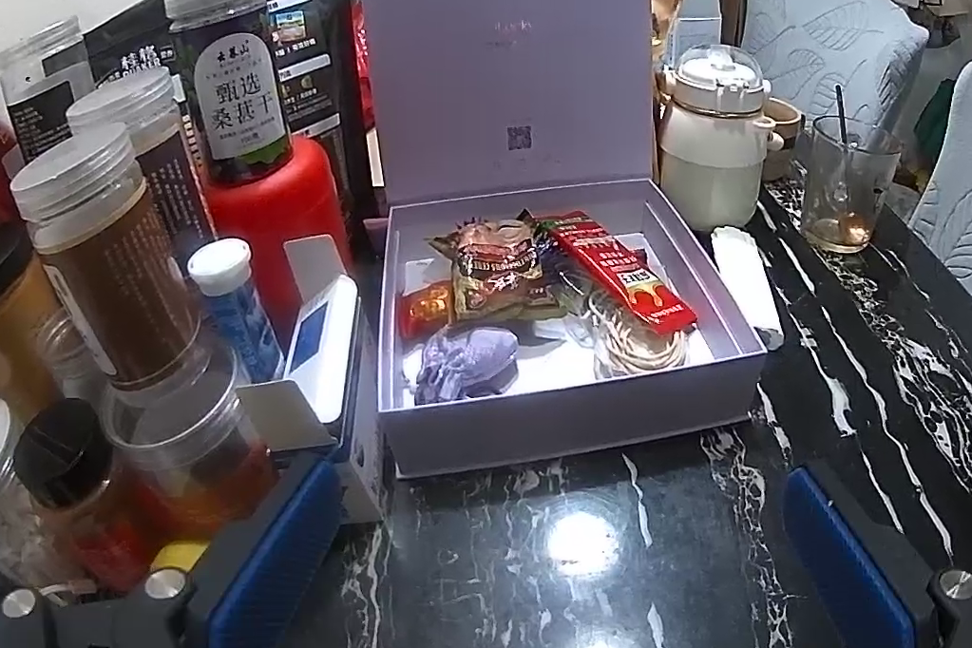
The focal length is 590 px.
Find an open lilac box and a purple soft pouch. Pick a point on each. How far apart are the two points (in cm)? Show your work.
Open lilac box: pixel (559, 425), depth ≈ 31.6 cm
Purple soft pouch: pixel (464, 363), depth ≈ 35.1 cm
Gap across the image ≈ 6.5 cm
Depth gap = 35.1 − 31.6 = 3.5 cm
Distance = √(gap across the image² + depth gap²) = √(6.5² + 3.5²) = 7.4 cm
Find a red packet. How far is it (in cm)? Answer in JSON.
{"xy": [625, 277], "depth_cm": 39.9}
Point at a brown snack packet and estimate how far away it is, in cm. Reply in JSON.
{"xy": [497, 273], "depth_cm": 37.6}
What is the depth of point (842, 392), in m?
0.364
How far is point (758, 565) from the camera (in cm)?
27.1
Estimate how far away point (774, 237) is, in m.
0.516
